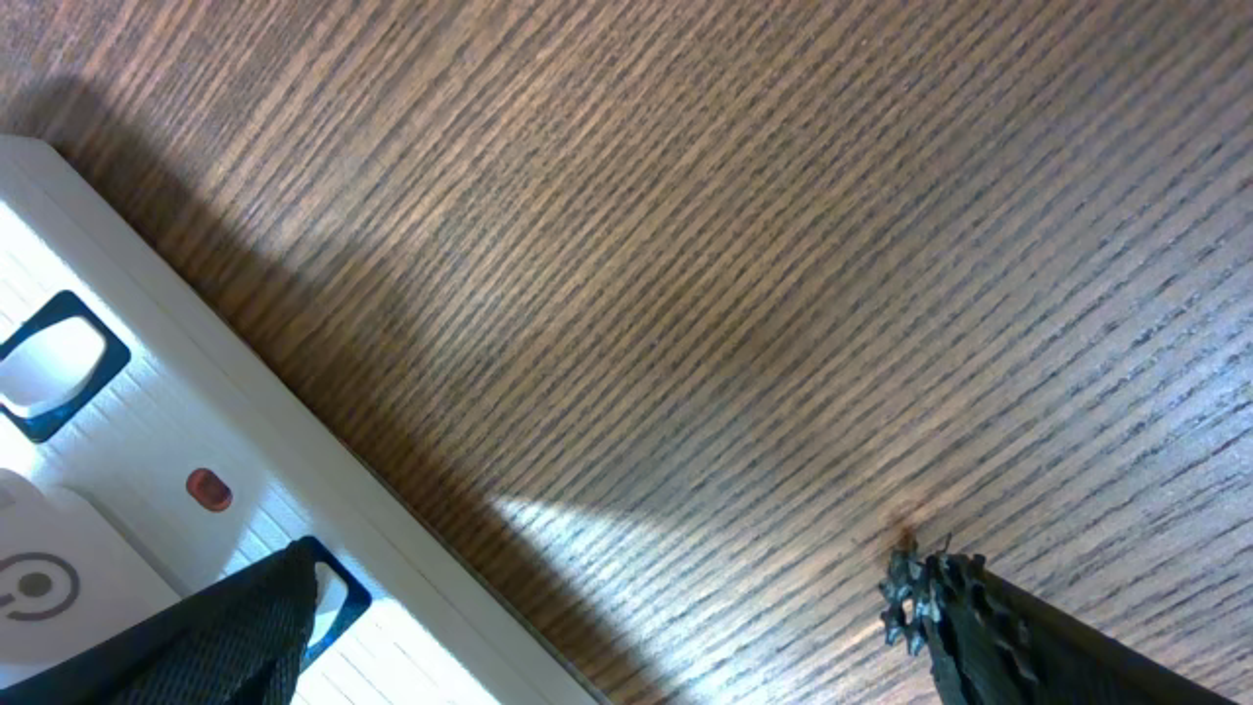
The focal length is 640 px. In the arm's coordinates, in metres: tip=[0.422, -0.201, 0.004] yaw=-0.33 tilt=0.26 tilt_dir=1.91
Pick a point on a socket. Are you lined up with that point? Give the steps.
Socket: pixel (118, 461)
Spot straight below the gripper: (635, 532)
Gap right in the image: about -0.078 m
Gap up in the image: about 0.015 m
Image right, in the arm's axes = (cos(yaw), sin(yaw)) = (cos(-0.33), sin(-0.33)) = (0.946, -0.324)
Image up, in the arm's axes = (-sin(yaw), cos(yaw)) = (0.324, 0.946)
Move = gap right * image right + gap up * image up = -0.078 * (0.946, -0.324) + 0.015 * (0.324, 0.946) = (-0.069, 0.039) m
New position = tip + move = (0.422, -0.201) + (-0.069, 0.039) = (0.353, -0.162) m
Length of the move = sqrt((-0.069)^2 + 0.039^2) = 0.079 m
Lined up (within 0.02 m)? 0.079 >= 0.02, so no
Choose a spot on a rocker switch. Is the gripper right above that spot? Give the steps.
Rocker switch: pixel (49, 363)
Spot straight below the gripper: (635, 532)
Gap right in the image: about -0.089 m
Gap up in the image: about 0.031 m
Image right, in the arm's axes = (cos(yaw), sin(yaw)) = (cos(-0.33), sin(-0.33)) = (0.946, -0.324)
Image up, in the arm's axes = (-sin(yaw), cos(yaw)) = (0.324, 0.946)
Move = gap right * image right + gap up * image up = -0.089 * (0.946, -0.324) + 0.031 * (0.324, 0.946) = (-0.074, 0.058) m
New position = tip + move = (0.422, -0.201) + (-0.074, 0.058) = (0.348, -0.143) m
Length of the move = sqrt((-0.074)^2 + 0.058^2) = 0.094 m
Lined up (within 0.02 m)? 0.094 >= 0.02, so no
